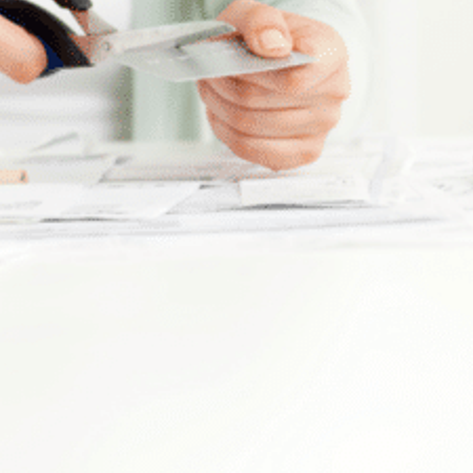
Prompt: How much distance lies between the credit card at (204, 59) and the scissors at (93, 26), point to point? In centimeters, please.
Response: 9.3cm

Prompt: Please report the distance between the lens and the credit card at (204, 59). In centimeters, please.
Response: 59.6cm

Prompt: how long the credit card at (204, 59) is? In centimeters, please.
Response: 8.5cm

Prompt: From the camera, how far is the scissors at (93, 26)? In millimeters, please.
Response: 665mm

